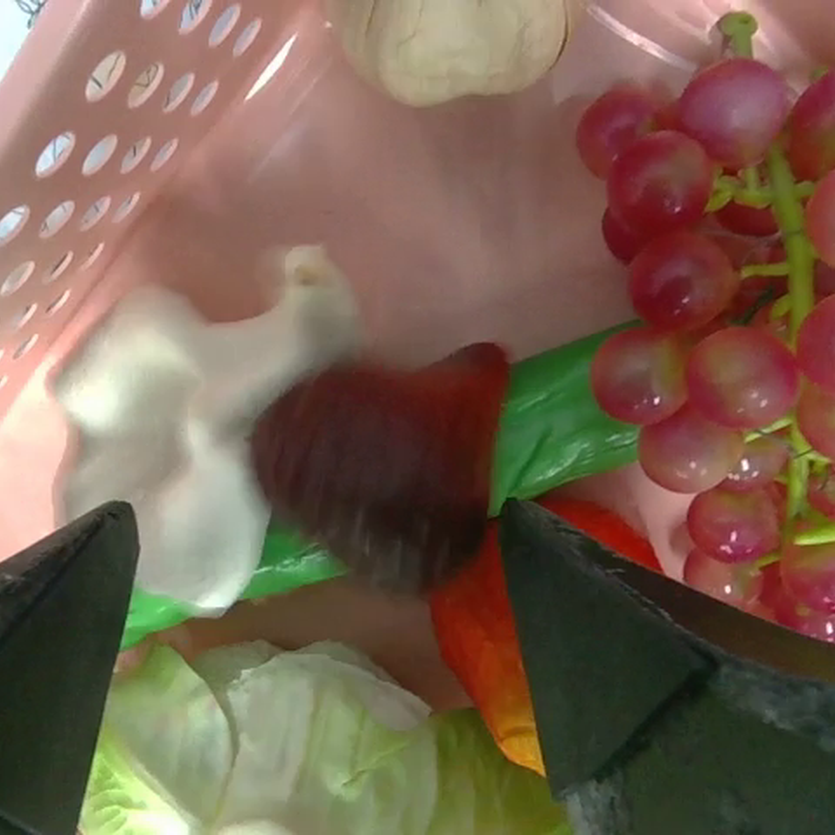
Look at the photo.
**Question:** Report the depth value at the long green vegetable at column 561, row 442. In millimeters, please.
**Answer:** 171 millimeters

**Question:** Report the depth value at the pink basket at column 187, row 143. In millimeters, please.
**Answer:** 172 millimeters

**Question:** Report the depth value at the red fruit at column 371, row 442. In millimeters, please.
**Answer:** 148 millimeters

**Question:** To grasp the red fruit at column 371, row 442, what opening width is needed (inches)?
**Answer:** 1.8 inches

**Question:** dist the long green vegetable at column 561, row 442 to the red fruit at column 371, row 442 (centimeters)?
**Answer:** 5.0 centimeters

